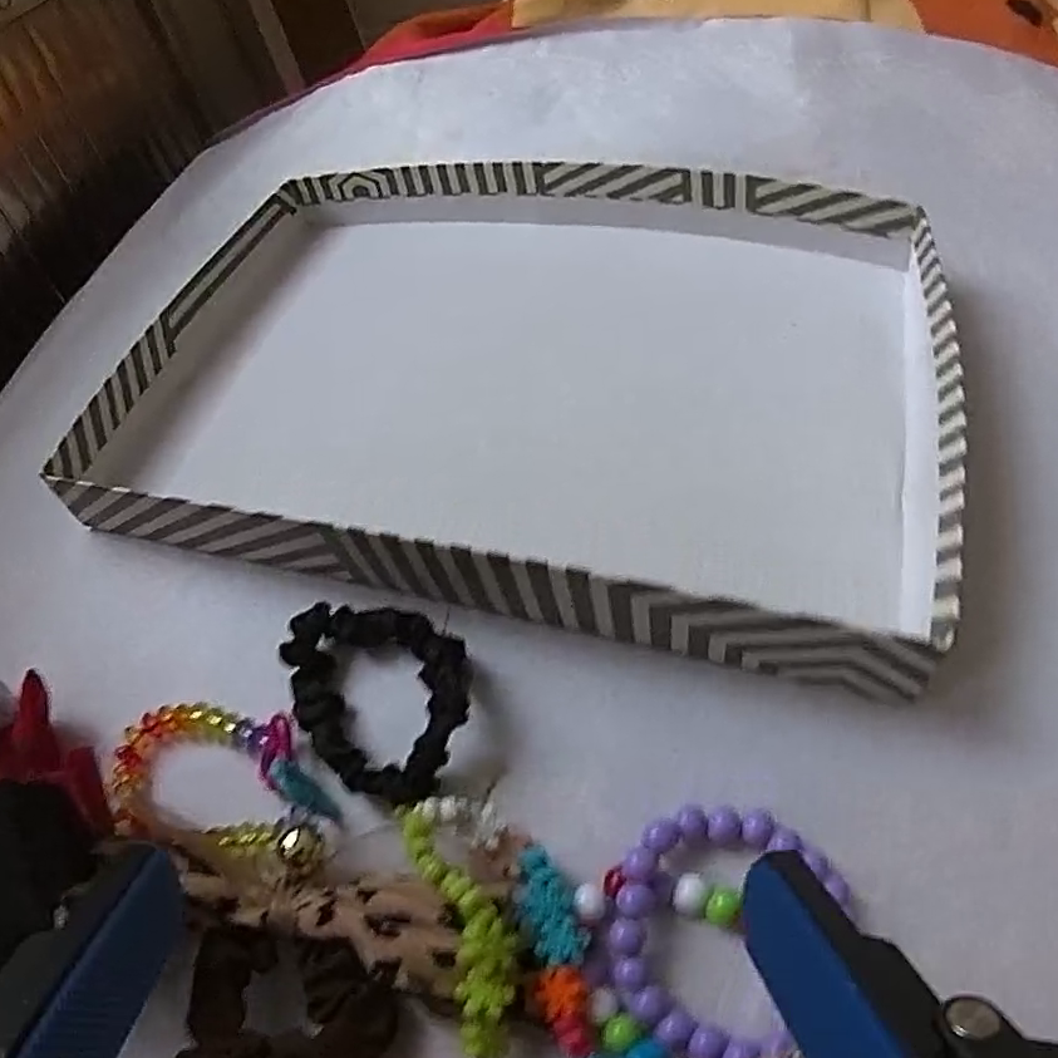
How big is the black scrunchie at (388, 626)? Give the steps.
Real span ~ 5.5 cm
Opposite edges: (337, 775), (402, 609)
Apparent span = sqrt((402 - 337)**2 + (775 - 609)**2) = 178 px
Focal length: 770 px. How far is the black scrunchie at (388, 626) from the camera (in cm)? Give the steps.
Distance = focal length * real span / apparent span = 770 * 5.5 / 178 = 23.8 cm
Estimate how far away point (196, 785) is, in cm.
23.5
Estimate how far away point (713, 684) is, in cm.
21.2
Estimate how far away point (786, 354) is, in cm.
26.8
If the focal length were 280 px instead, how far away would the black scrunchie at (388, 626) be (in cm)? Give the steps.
Distance = focal length * real span / apparent span = 280 * 5.5 / 178 = 8.7 cm
